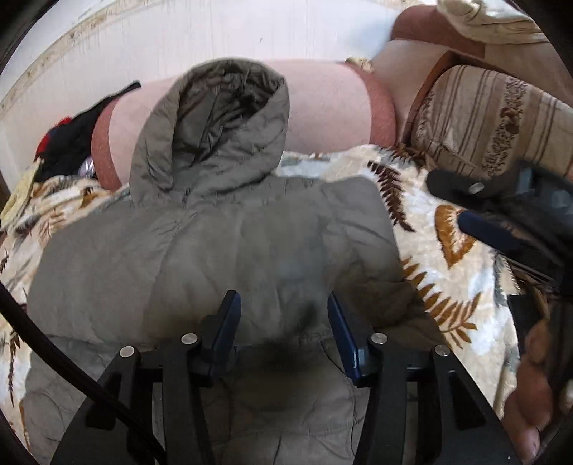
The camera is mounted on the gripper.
Between the surface at (x=123, y=383) and the surface at (x=396, y=215), the distance is 36.3 centimetres.
In this image, the depth of the surface at (x=383, y=94) is roughly 44.2 centimetres.
Along the camera's viewing axis, the surface at (x=425, y=218) is 31.3 centimetres out.
The camera sees the surface at (x=123, y=383) at a depth of 4.4 centimetres.
Measured from the camera, the closer of the surface at (x=266, y=312) and the surface at (x=396, y=215) is the surface at (x=266, y=312).
The surface at (x=383, y=94) and the surface at (x=118, y=302) sit about 67.9 centimetres from each other.
